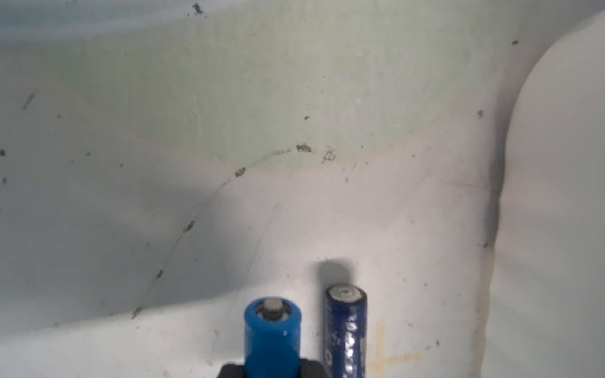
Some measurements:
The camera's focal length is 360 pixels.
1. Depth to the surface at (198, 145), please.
It's about 10.4 centimeters away.
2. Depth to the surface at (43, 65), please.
It's about 8.9 centimeters away.
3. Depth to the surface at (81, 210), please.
It's about 10.0 centimeters away.
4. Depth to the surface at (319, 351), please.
It's about 13.1 centimeters away.
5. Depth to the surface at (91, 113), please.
It's about 9.5 centimeters away.
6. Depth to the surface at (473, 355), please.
It's about 14.8 centimeters away.
